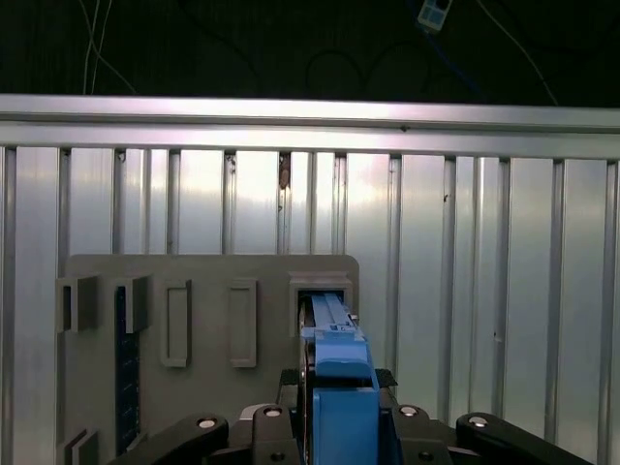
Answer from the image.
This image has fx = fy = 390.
Of the surface at (87, 31) and the surface at (98, 111), the lower depth value goes to the surface at (98, 111).
For the surface at (519, 15) versus the surface at (248, 235), closer to the camera is the surface at (248, 235).
The surface at (573, 214) appears at a camera distance of 28.0 centimetres.
